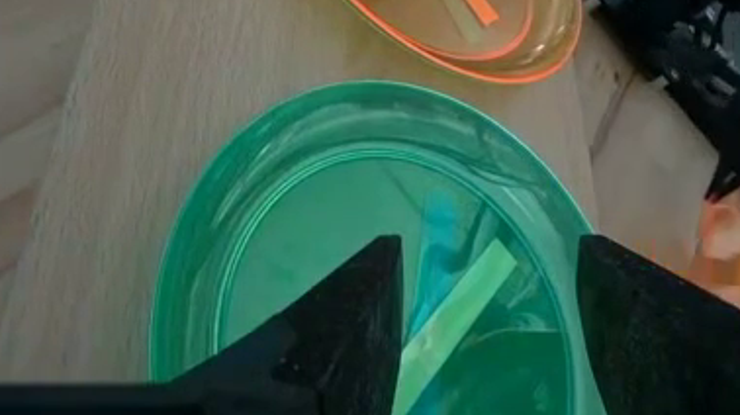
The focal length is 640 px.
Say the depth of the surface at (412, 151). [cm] 21cm
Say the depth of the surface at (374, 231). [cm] 19cm
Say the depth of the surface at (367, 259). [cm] 10cm
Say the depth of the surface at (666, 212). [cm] 54cm
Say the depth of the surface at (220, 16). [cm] 19cm
